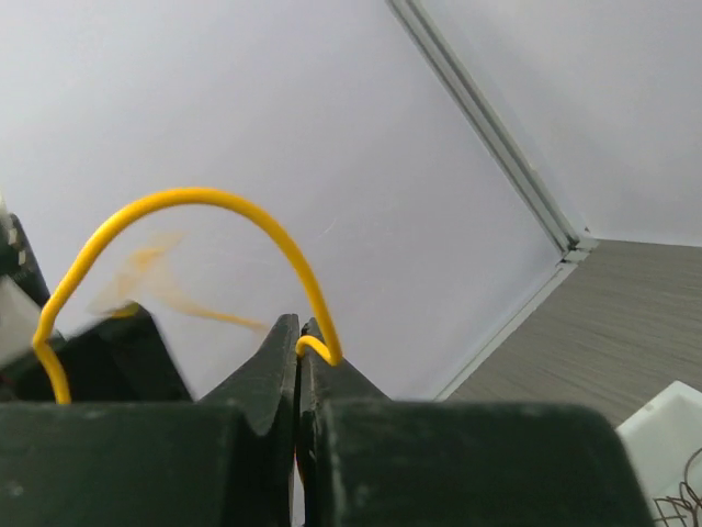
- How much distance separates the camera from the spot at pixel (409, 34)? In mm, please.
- 739 mm
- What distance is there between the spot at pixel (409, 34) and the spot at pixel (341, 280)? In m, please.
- 0.392 m
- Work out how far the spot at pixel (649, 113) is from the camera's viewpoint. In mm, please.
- 578 mm
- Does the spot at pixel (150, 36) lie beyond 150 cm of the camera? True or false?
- false
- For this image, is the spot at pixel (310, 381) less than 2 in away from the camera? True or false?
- false
